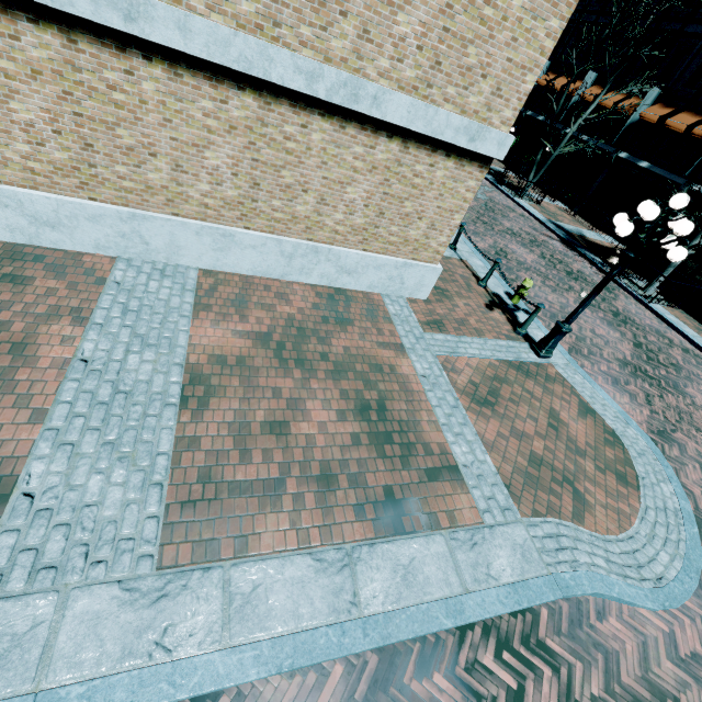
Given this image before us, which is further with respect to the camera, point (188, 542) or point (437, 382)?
point (437, 382)

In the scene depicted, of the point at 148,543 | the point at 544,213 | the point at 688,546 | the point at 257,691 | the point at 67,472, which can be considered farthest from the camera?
the point at 544,213

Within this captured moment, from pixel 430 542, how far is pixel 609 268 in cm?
1653

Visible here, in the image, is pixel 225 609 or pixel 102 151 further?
pixel 102 151

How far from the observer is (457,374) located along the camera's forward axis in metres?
6.61

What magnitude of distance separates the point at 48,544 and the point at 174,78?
18.2ft

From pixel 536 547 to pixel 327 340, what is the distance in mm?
4229

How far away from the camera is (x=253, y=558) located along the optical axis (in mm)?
3443

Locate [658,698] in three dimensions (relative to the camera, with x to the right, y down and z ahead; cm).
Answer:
(333, 376, 380)

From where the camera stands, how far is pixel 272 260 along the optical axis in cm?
674

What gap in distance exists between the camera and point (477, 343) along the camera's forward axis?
7.58m

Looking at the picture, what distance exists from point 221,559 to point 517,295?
914 centimetres

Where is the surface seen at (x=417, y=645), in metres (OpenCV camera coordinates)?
(0.66, 2.91, 3.47)

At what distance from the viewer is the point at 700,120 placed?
17578 mm

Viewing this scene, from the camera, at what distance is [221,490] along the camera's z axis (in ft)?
12.6

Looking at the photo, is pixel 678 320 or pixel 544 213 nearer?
pixel 678 320

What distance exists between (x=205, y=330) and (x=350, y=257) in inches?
125

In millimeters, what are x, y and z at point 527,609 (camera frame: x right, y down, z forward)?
(2028, 2975, 4043)

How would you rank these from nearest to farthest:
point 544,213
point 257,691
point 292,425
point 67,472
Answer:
point 257,691, point 67,472, point 292,425, point 544,213

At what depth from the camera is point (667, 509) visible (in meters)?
5.86

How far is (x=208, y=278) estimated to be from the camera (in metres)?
6.39

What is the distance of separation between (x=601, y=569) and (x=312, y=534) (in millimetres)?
3865

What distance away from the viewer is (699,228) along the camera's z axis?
12781 mm
